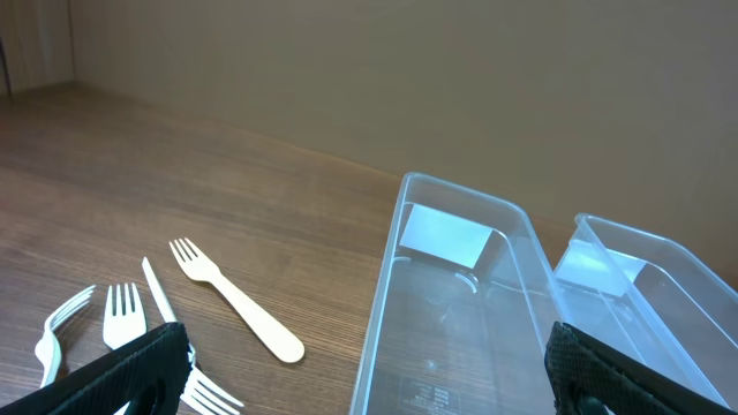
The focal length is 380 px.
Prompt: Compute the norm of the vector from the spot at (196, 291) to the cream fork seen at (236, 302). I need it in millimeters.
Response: Between the spot at (196, 291) and the cream fork seen at (236, 302), the distance is 37 millimetres.

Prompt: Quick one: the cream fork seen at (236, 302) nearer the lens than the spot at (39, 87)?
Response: yes

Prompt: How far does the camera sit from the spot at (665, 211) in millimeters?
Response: The spot at (665, 211) has a depth from the camera of 613 millimetres.

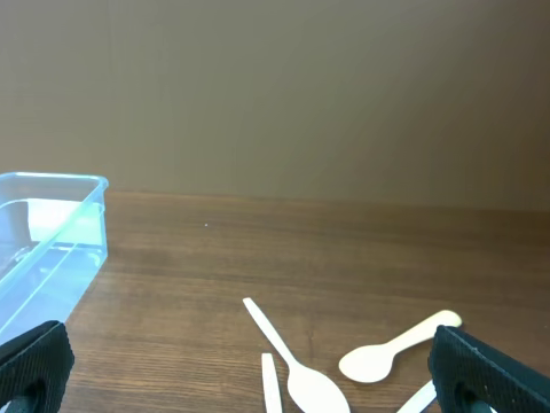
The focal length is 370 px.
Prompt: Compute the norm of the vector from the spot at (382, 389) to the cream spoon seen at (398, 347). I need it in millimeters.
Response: Between the spot at (382, 389) and the cream spoon seen at (398, 347), the distance is 52 millimetres.

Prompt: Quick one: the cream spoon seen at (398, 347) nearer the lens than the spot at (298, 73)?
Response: yes

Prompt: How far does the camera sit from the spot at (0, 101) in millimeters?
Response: The spot at (0, 101) has a depth from the camera of 555 millimetres.

